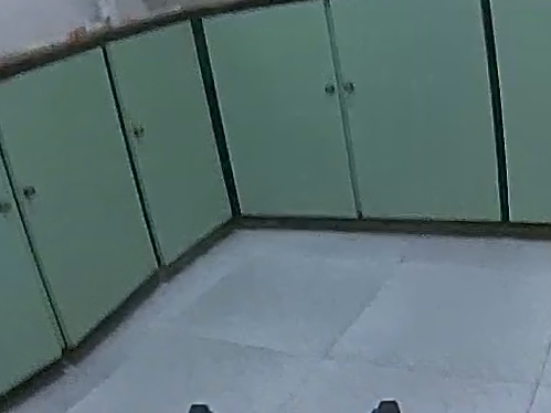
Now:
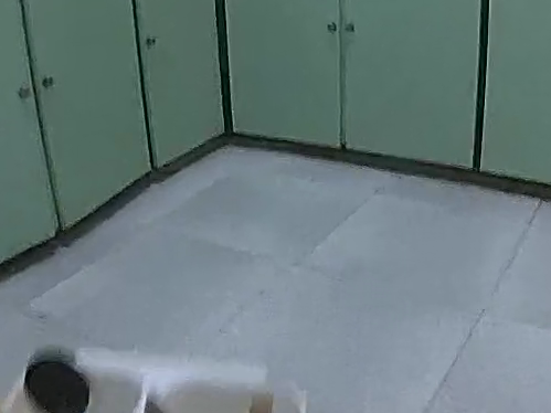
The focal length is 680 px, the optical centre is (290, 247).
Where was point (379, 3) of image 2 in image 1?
[376, 56]
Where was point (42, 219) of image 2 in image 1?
[45, 339]
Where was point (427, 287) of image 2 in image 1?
[473, 363]
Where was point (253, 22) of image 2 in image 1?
[246, 95]
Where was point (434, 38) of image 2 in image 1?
[440, 84]
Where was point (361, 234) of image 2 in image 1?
[392, 311]
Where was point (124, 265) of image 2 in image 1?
[139, 379]
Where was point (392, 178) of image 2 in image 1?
[416, 241]
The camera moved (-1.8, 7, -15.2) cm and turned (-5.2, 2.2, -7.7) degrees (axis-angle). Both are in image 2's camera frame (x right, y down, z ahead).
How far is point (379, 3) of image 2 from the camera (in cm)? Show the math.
Match in image 1: (376, 56)
Lens distortion: too large to triangulate
Depth: about 196.1 cm
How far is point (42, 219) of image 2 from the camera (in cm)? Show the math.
Match in image 1: (45, 339)
Lens distortion: too large to triangulate
Depth: about 172.7 cm
